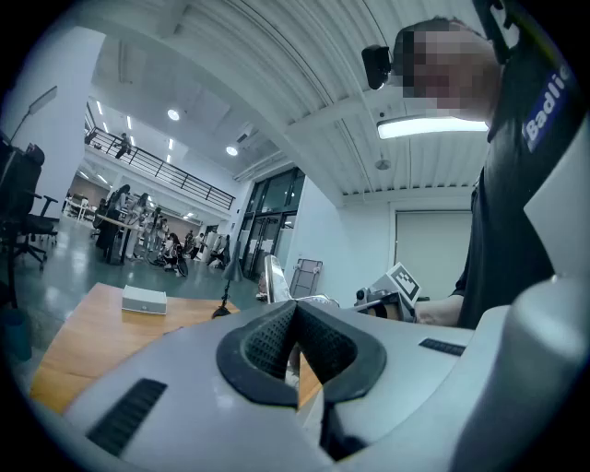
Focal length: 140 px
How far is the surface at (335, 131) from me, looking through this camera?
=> 1.52 m
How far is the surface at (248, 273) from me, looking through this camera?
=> 4.49 m
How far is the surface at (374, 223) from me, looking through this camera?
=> 2.47 m
